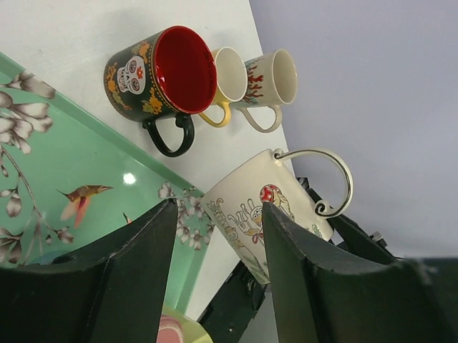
- Which direction, right or left, in the camera's frame, would you tell someone to slide the gripper so it sits level with the mug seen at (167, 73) side to side?
- Left
- If the pale yellow cup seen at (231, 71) were shoved sideways into the handle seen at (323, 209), which side of the pale yellow cup would take the hit, left or right, as the camera sees it?
- Right
- Would it be a mistake to describe the pale yellow cup as being to the left of the handle in this photo?
- No
- If I flick the green flowered tray seen at (75, 180) sideways toward whichever left-or-right border of the image is farthest, does it go left or right?
- Right
- If this photo were flipped vertically, would the mug appear on the left or right side of the gripper?
- Left
- In image coordinates where y increases downward, which object has the bigger y value: the handle or the pale yellow cup?
- The handle
